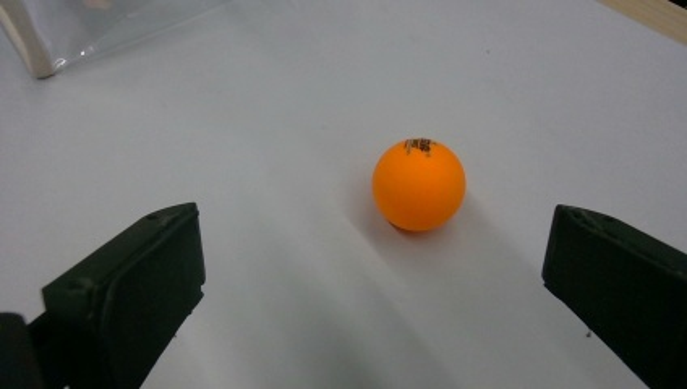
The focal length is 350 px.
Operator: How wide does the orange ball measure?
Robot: 1.5 in.
